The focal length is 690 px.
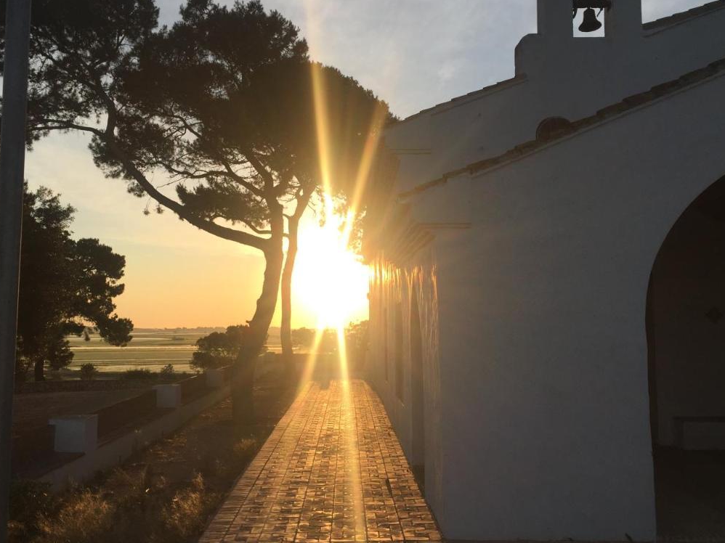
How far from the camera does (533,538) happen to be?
275 inches

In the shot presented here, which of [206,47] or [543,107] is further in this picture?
[206,47]

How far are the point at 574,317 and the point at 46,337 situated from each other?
41.9 ft

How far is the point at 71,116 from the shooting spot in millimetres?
17211

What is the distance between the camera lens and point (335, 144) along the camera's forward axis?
19.7m

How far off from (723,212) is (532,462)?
6.05 m

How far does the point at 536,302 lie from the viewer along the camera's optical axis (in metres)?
7.20

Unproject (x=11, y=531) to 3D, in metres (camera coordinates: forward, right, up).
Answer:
(7.87, -4.03, -2.99)

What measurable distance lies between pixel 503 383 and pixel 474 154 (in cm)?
573

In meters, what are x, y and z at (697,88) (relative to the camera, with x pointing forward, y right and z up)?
(7.26, 3.46, 1.89)

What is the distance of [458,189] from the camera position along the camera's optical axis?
7.16 m

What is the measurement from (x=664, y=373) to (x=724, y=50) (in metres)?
5.77

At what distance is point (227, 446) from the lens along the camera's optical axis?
13.8 metres

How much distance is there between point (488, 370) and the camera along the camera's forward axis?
7184mm

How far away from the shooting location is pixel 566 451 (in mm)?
7055

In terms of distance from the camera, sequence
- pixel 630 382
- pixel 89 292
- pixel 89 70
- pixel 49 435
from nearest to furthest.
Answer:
pixel 630 382 < pixel 49 435 < pixel 89 70 < pixel 89 292

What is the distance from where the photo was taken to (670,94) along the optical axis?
725 cm

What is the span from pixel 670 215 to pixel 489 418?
280 cm

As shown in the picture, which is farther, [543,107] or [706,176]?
[543,107]

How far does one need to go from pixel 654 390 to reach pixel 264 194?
36.8ft

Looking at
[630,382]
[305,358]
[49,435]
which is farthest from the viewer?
[305,358]

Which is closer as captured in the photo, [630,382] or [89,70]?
[630,382]

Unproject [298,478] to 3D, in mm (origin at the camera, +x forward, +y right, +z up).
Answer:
(10113, -939, -3024)
